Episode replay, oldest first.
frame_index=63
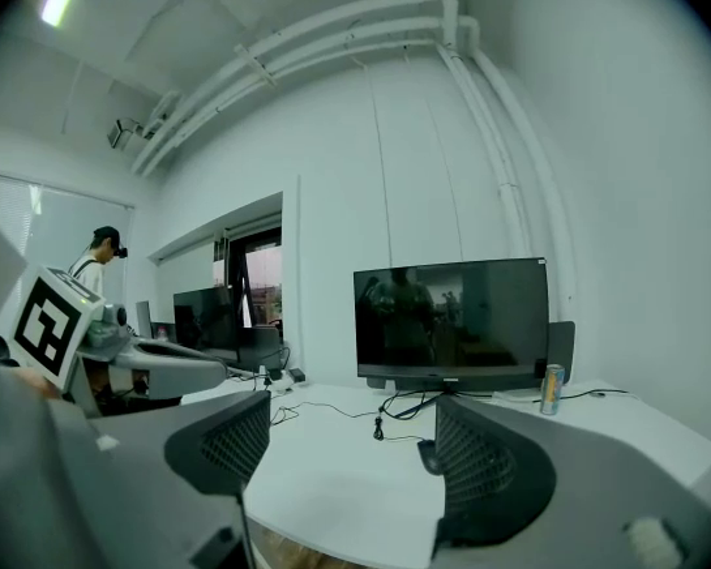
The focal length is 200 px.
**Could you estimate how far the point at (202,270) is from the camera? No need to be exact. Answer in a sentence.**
It's about 1473 mm away.

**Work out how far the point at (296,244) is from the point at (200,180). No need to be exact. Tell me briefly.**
roughly 1398 mm

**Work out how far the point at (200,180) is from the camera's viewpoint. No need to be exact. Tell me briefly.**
Estimated at 1403 mm.

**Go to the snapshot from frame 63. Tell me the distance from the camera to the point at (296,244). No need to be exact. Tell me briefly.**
Close to 987 mm.

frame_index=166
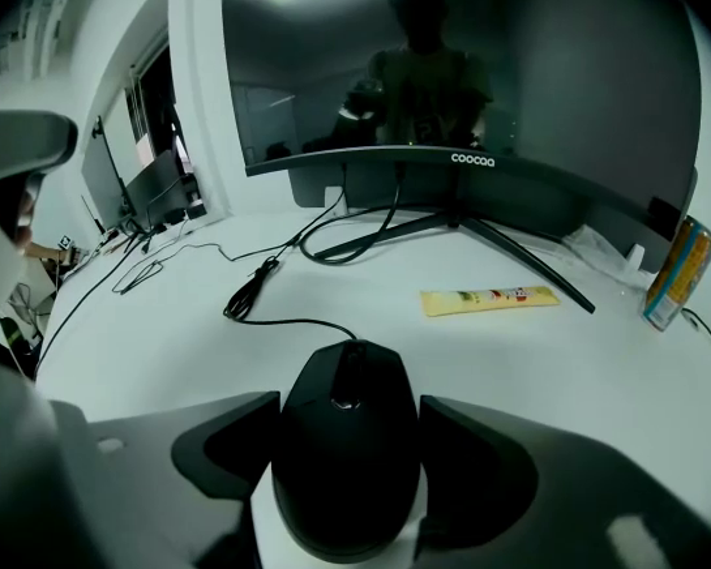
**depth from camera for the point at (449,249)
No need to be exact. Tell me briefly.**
Somewhere near 239 mm.

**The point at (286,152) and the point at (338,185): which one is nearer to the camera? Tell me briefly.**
The point at (286,152), it seems.

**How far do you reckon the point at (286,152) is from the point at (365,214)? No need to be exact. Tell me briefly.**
Somewhere around 167 mm.

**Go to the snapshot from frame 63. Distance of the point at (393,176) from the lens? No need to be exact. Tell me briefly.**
Looks like 875 mm.

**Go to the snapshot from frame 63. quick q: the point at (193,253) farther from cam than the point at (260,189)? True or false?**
True.

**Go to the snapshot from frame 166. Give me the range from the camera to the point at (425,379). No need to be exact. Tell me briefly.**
112 mm from the camera.

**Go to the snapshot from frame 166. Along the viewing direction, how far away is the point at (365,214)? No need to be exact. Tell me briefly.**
Somewhere near 344 mm.

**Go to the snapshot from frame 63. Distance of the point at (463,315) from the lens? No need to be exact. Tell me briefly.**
537 mm, roughly.

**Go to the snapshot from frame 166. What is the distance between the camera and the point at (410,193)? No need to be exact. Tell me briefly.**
Roughly 293 mm.

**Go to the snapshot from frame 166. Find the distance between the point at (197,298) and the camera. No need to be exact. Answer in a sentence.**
That's 196 mm.

